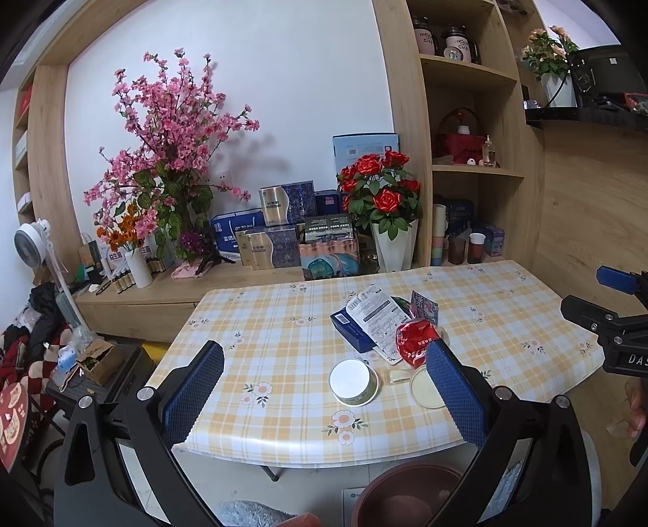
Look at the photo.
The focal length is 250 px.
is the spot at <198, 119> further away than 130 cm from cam no
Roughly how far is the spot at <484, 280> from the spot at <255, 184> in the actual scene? 101.9 cm
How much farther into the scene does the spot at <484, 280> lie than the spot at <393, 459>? 39.7 cm
